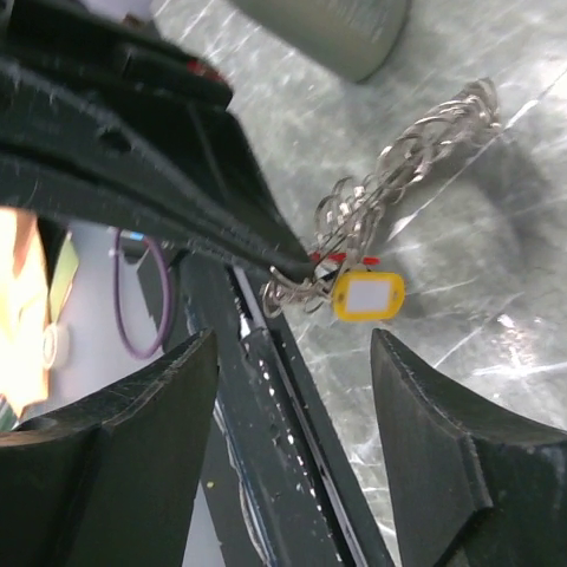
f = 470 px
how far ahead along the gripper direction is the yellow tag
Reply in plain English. Projected onto the approach axis, the distance from the fingertips to the yellow tag comes to 35 mm.
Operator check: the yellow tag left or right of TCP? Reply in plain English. The yellow tag lies to the gripper's right.
